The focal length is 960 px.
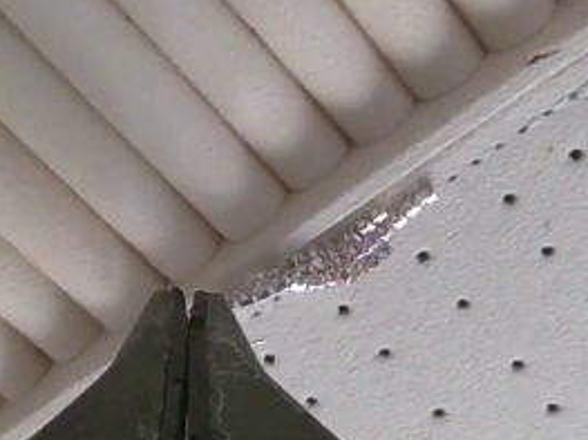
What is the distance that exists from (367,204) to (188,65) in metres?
0.036

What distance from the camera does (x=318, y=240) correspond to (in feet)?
0.518

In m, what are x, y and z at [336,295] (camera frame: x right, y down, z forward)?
(0.007, 0.013, 0.164)

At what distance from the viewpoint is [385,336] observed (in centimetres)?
16.9

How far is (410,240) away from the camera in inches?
6.31

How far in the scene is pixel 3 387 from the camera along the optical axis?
0.576 feet

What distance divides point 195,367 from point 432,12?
0.228ft

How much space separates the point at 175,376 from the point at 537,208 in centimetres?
7.7

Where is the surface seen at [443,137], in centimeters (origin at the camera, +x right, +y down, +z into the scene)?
(2.2, -1.3, 14.8)

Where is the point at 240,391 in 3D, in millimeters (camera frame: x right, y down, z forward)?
(-6, 18, 101)

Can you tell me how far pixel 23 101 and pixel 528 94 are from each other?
0.079 m

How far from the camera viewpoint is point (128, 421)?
9.1cm

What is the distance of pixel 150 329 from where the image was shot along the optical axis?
0.401 ft

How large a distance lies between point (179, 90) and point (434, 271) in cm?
5.2

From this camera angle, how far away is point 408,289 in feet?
0.540

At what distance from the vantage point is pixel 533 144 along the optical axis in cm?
15.3

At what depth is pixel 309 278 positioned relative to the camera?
0.529ft

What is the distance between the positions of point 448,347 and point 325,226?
3.4 cm
